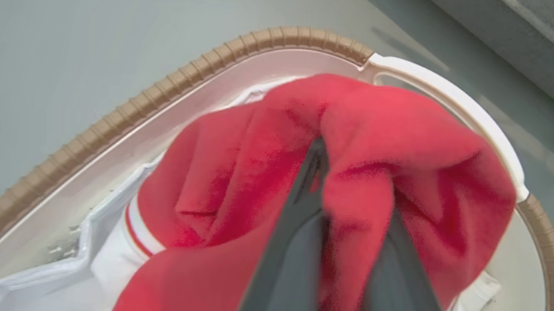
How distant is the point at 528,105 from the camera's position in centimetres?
38.7

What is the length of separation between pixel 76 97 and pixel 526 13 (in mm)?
390

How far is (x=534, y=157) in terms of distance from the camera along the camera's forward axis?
1.218ft

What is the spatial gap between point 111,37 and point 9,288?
24.0 cm

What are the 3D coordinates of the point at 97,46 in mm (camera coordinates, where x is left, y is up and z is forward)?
(162, 100, 348)

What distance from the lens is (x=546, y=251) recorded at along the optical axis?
180 millimetres

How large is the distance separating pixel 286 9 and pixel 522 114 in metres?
0.295

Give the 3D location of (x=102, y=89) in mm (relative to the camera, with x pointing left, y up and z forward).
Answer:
(152, 59, 338)

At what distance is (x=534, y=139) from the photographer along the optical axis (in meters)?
0.377

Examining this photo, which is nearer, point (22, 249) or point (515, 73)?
point (22, 249)

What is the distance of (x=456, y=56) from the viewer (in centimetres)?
39.4

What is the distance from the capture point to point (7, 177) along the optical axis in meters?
0.311

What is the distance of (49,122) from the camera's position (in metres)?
0.326

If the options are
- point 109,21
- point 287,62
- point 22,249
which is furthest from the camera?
point 109,21

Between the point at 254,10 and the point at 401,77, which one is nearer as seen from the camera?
the point at 401,77

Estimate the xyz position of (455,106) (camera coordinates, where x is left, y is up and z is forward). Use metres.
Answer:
(-0.093, 0.026, 0.179)

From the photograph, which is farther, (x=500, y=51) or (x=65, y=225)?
(x=500, y=51)

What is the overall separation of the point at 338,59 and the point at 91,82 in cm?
23.7

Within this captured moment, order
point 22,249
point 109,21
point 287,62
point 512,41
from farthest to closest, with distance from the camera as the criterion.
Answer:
point 109,21 → point 512,41 → point 287,62 → point 22,249

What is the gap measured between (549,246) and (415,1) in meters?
0.329

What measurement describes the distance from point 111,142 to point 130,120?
15 millimetres

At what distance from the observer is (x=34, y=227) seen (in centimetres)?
18.5

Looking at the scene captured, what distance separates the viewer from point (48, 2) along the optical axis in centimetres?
35.4
